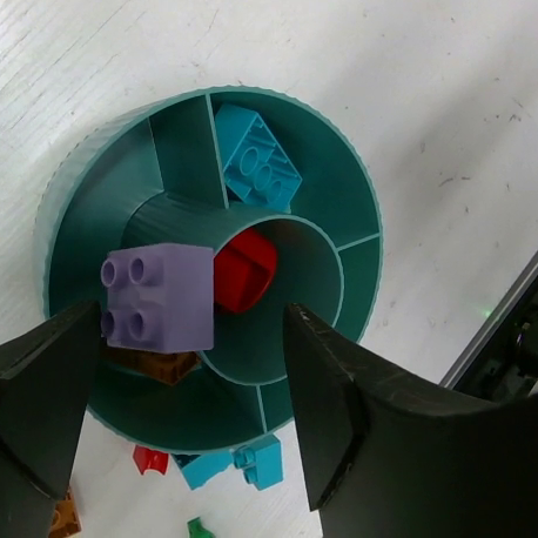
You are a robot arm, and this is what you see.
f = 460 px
- If the rule is 'grab the blue brick near (260, 461) unless it is farther from the camera than the purple brick near (159, 284)', should the blue brick near (260, 461) be grabbed?
- no
- If a second camera were placed far out along the first camera's view direction, facing back at it, which object would it see as closer, the blue brick near (260, 461) or the purple brick near (159, 284)?
- the blue brick
- Going from the top of the image toward the bottom, which do you get to later: the red lego near (148, 458) or the purple brick near (159, 284)?
- the red lego
- In standard image pixel coordinates, would the check x(the red lego near (148, 458)) > x(the blue brick near (260, 461)) pass?
- no
- Were the red lego near (148, 458) exchanged with an item placed at the very middle of the picture, in which direction, right or left, would the red lego near (148, 458) be carried?
- right
- Suppose two grippers wait at opposite side edges of the image. Which one, right or left, has the shorter reach to the purple brick near (159, 284)?
- left
